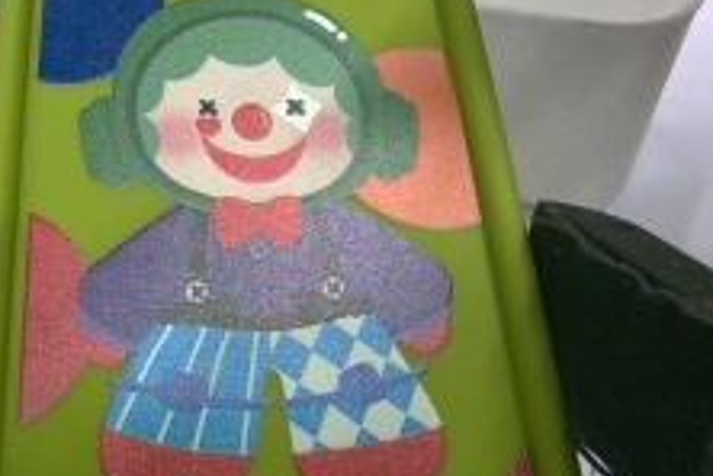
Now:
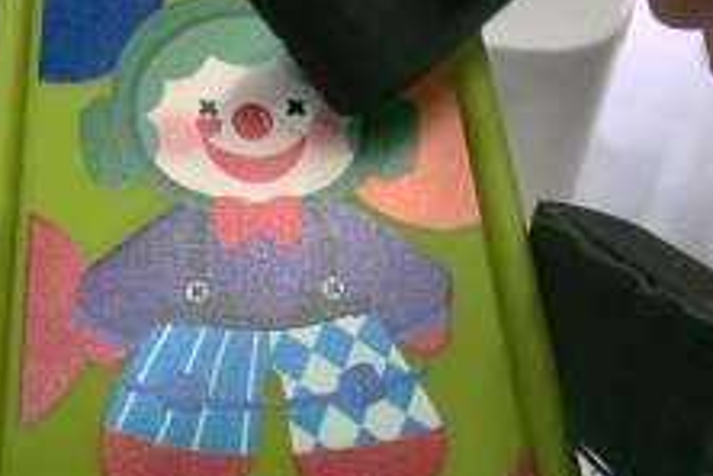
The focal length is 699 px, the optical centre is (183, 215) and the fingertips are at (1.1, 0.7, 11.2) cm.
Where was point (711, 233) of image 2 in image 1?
out of view
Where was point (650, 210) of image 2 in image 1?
[706, 193]
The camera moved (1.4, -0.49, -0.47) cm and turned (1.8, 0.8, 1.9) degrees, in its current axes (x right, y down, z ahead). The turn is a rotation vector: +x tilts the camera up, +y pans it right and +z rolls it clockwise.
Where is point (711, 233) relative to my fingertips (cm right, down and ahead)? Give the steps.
Match in image 1: out of view, so can't triangulate
Depth ~ 26.8 cm
Right of the camera ~ 20.5 cm
Down from the camera ~ 0.7 cm
Offset = (right, down, depth) - fingertips = (20.5, 0.7, 26.8) - (1.1, 0.7, 11.2) = (19.4, 0.0, 15.6) cm
Between the fingers? no
